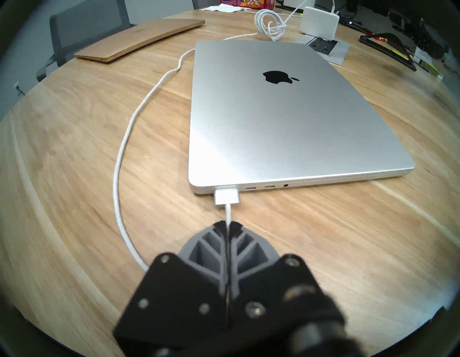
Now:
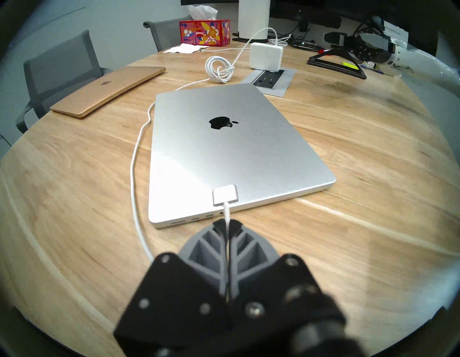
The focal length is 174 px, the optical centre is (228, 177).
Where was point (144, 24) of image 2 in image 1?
out of view
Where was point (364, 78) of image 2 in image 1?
[414, 69]
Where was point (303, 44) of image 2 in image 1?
[351, 23]
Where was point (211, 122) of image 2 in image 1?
[265, 74]
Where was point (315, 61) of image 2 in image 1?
[367, 41]
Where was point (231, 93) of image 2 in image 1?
[287, 49]
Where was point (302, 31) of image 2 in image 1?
[349, 11]
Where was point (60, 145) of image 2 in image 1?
[80, 88]
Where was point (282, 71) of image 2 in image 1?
[336, 42]
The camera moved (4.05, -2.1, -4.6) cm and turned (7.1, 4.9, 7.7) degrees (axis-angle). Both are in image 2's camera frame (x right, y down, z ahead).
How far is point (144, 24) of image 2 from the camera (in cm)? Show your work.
In image 1: out of view, so can't triangulate
Depth by eye: about 70.4 cm
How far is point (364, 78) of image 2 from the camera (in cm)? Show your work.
In image 1: (414, 69)
Lens distortion: too large to triangulate
Depth by eye: about 53.4 cm
